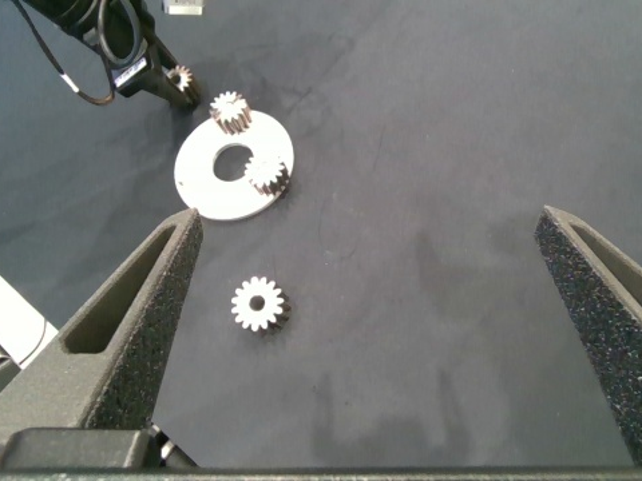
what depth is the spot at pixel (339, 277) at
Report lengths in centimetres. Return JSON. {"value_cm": 43.2}
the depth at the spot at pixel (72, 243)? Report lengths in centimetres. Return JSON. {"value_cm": 50.0}
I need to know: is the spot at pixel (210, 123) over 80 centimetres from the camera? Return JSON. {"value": false}
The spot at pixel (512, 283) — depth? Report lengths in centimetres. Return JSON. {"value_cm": 40.3}
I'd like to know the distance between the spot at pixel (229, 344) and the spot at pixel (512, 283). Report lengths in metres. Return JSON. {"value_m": 0.278}
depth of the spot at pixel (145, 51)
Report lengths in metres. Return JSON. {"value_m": 0.432}
